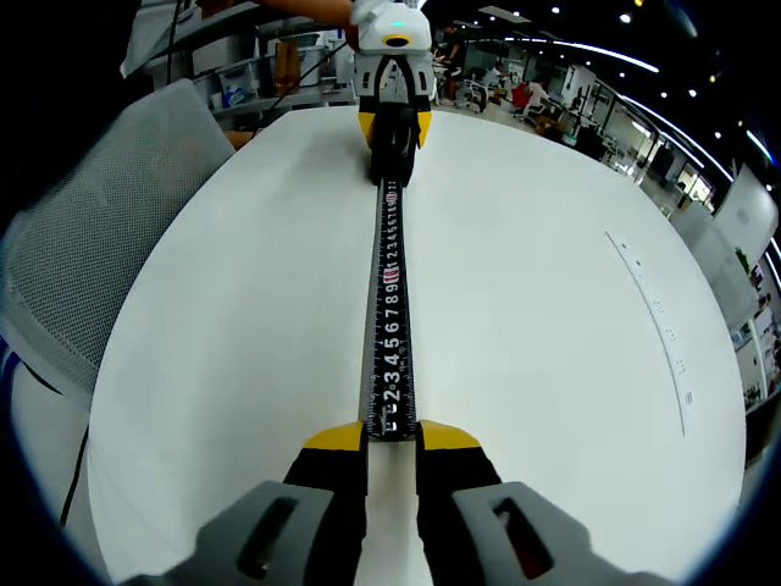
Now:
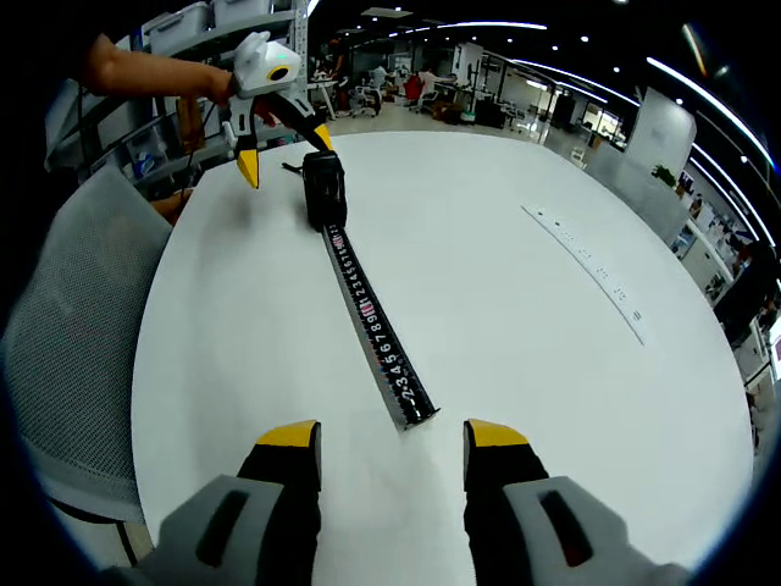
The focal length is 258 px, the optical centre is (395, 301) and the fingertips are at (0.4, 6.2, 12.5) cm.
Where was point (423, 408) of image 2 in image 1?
[403, 422]
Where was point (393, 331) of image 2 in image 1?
[409, 310]
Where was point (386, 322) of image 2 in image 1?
[405, 297]
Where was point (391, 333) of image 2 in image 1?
[405, 312]
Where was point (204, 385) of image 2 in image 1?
[202, 310]
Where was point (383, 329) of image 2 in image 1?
[399, 303]
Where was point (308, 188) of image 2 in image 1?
[376, 137]
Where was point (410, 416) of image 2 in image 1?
[378, 427]
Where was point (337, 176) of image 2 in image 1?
[409, 130]
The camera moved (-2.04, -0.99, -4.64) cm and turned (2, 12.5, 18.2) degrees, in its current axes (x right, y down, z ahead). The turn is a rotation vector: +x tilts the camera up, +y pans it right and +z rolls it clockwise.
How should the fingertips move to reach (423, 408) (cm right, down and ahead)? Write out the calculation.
Same point in image 1: (403, 422)
Lens distortion: small
With the camera's turn undone = (403, 422) rotated by (-2, -12.5, -18.2) degrees = (387, 433)
Disparity in x = 387 − 423 = -36 px
Pixels from centre = 387 − 395 = -8 px
Depth = (focal length × move right − pixels from centre × move ahead) ÷ disparity = (258 × (-2.04) − (-8) × (-4.64)) ÷ (-36) = (-526.32 − 37.12) ÷ (-36) = -563.44 ÷ (-36) = 15.7 cm
Right of the camera ≈ 1.8 cm
Down from the camera ≈ 6.9 cm
From the fingertips = (right, down, depth) − fingertips = (1.8, 6.9, 15.7) − (0.4, 6.2, 12.5) = (1.4, 0.7, 3.2) cm
Between the fingers? no
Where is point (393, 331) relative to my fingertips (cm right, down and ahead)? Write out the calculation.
Same point in image 1: (409, 310)
Lens distortion: small
With the camera's turn undone = (409, 310) rotated by (-2, -12.5, -18.2) degrees = (357, 323)
Disparity in x = 357 − 393 = -36 px
Pixels from centre = 357 − 395 = -38 px
Depth = (focal length × move right − pixels from centre × move ahead) ÷ disparity = (258 × (-2.04) − (-38) × (-4.64)) ÷ (-36) = (-526.32 − 176.32) ÷ (-36) = -702.64 ÷ (-36) = 19.5 cm
Right of the camera = (x − centre x) × depth ÷ focal length = (393 − 395) × 19.5 ÷ 258 = -0.2 cm
Down from the camera = (y − centre y) × depth ÷ focal length = (331 − 301) × 19.5 ÷ 258 = 2.3 cm
From the fingertips = (right, down, depth) − fingertips = (-0.2, 2.3, 19.5) − (0.4, 6.2, 12.5) = (-0.6, -3.9, 7.0) cm
Between the fingers? no
